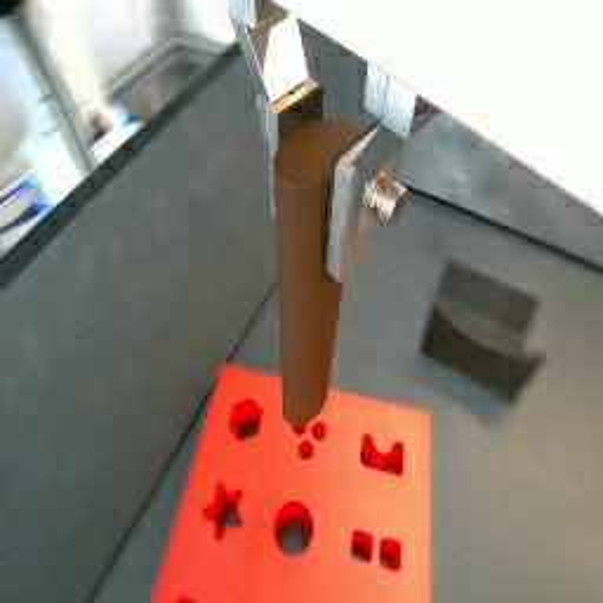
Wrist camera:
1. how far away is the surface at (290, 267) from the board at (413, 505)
distance from the board at (413, 505) to the surface at (290, 267) is roughly 27.3 cm
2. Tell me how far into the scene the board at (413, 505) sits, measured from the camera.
The camera sees the board at (413, 505) at a depth of 34.1 cm.
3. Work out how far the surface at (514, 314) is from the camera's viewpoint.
The range from the camera to the surface at (514, 314) is 47.7 cm.
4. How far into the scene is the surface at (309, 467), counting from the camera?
The camera depth at the surface at (309, 467) is 36.1 cm.
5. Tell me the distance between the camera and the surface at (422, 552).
Along the camera's viewing axis, the surface at (422, 552) is 32.2 cm out.
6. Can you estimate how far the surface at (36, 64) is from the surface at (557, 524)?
A string stretched from the surface at (557, 524) to the surface at (36, 64) would measure 71.9 cm.
